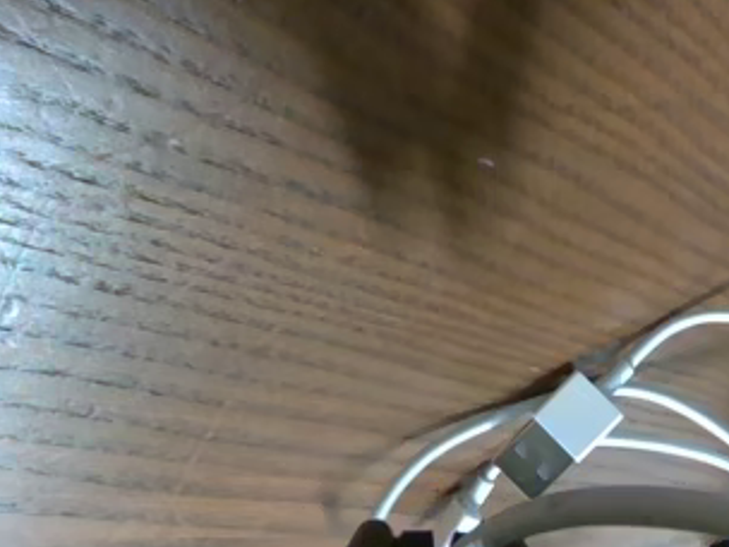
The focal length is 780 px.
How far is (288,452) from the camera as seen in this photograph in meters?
0.143

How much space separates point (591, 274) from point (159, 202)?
0.076 m

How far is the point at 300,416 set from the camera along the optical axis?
5.39 inches

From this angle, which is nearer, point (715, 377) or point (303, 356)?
point (303, 356)

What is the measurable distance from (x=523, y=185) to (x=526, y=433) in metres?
0.062

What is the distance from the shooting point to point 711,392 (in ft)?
0.614

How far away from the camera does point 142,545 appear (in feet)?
0.490

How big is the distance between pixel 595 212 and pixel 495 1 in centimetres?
4.5

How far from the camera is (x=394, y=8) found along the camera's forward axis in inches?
3.44

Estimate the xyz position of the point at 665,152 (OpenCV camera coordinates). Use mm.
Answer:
(47, -19, 119)

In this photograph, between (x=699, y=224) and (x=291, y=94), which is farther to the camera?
(x=699, y=224)

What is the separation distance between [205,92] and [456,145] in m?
0.034

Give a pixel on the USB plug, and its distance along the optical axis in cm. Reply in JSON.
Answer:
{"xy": [571, 435], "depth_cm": 15.1}

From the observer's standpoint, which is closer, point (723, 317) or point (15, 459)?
point (15, 459)

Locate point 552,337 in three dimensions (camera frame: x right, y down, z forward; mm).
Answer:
(36, 12, 145)

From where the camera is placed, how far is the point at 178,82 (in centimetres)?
8.6

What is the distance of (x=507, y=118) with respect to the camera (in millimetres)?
104

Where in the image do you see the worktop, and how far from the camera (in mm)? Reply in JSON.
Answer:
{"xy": [34, 152], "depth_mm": 87}

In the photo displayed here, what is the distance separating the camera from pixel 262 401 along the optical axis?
5.14 inches
